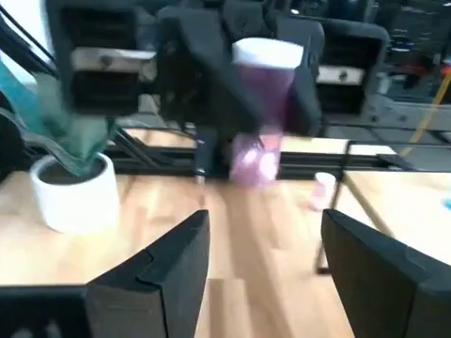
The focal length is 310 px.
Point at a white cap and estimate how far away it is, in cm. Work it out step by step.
Position in the image: (270, 53)
Endpoints: (232, 48), (301, 57)
Apparent span = sqrt((301 - 232)**2 + (57 - 48)**2) = 70 px
Real span ~ 3.2 cm
Distance from the camera = focal length * real span / apparent span = 310 * 3.2 / 70 = 14.2 cm
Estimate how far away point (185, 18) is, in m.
0.143
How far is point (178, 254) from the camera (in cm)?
7.0
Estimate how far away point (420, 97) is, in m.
3.255
